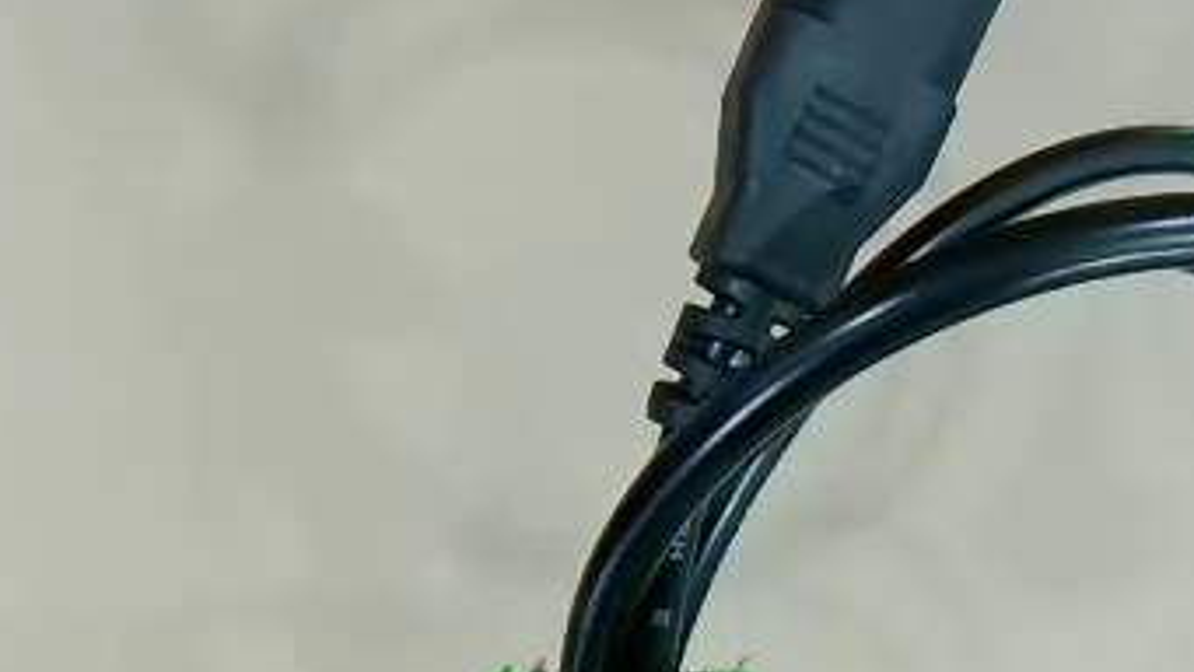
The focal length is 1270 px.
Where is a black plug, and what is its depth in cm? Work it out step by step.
Pixel: (845, 82)
Edges: (719, 130), (901, 203)
Apparent size = √((901 - 719)² + (203 - 130)²) = 196 px
Real size ≈ 2.0 cm
Distance = focal length × real size / apparent size = 1270 × 2.0 / 196 = 13.0 cm
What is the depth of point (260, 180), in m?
0.292
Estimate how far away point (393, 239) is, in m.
0.298
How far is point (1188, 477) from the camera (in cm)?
32.1
